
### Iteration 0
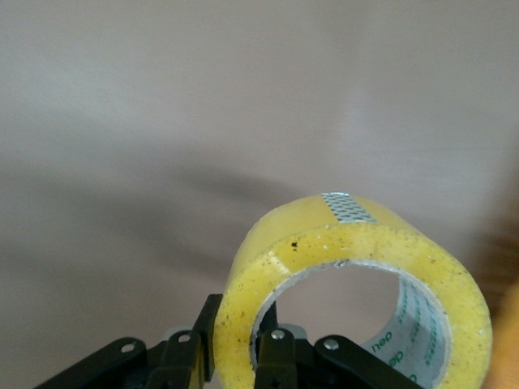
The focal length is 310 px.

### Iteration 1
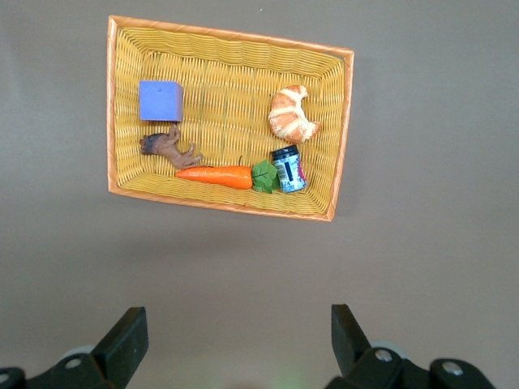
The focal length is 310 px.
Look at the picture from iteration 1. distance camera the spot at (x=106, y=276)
61.6 cm.
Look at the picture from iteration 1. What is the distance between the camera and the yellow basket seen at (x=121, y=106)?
52.6 cm.
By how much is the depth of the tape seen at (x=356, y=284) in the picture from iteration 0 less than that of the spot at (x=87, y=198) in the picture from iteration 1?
26.2 cm.
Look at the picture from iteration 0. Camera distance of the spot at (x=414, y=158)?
31.5 cm.
